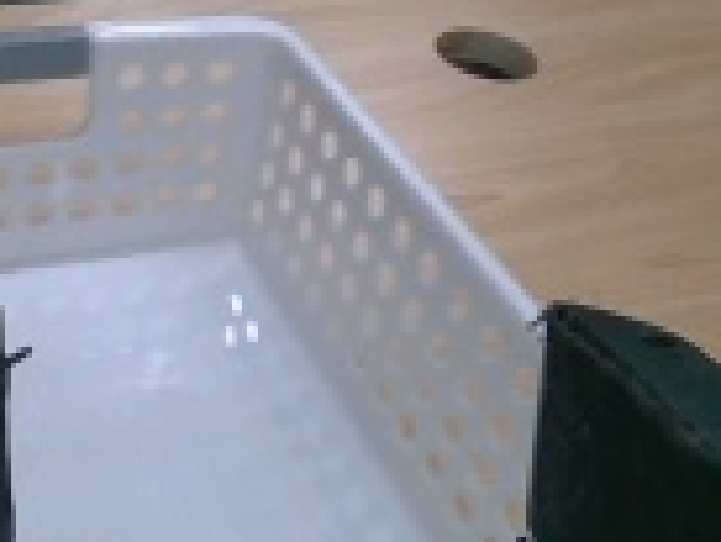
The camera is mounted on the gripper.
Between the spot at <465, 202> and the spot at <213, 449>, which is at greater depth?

The spot at <465, 202>

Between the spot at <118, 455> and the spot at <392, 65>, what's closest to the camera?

The spot at <118, 455>

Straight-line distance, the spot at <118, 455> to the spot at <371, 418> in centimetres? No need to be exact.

~7cm

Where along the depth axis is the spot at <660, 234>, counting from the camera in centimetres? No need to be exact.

~47cm

